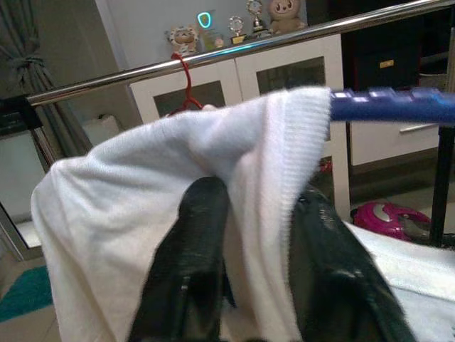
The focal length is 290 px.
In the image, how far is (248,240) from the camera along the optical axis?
85mm

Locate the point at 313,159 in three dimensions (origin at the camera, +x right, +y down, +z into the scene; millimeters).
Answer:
(21, -3, 74)

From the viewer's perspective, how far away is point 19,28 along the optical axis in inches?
41.19

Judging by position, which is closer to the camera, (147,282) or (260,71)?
(147,282)

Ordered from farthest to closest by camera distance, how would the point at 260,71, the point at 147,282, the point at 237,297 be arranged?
the point at 260,71
the point at 237,297
the point at 147,282

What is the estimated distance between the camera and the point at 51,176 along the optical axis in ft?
0.398

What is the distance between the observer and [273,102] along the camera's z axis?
0.077m

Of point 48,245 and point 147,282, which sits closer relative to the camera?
point 147,282

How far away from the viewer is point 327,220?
6.9 cm

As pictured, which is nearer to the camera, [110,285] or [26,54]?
[110,285]

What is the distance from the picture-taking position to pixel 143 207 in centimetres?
11.6

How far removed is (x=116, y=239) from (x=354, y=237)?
0.093m

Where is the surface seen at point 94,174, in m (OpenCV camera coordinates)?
(-0.054, 0.002, 0.114)

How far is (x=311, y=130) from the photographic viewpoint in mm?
73

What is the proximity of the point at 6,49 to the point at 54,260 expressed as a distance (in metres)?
1.270

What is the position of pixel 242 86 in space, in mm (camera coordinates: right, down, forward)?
(37, -272, 955)

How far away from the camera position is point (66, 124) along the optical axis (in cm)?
110.7

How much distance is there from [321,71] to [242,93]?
27.2 centimetres

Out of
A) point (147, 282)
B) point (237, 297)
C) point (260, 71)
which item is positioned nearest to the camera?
point (147, 282)

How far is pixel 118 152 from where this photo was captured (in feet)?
0.358

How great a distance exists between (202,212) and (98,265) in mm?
74

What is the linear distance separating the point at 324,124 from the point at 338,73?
3.254 feet
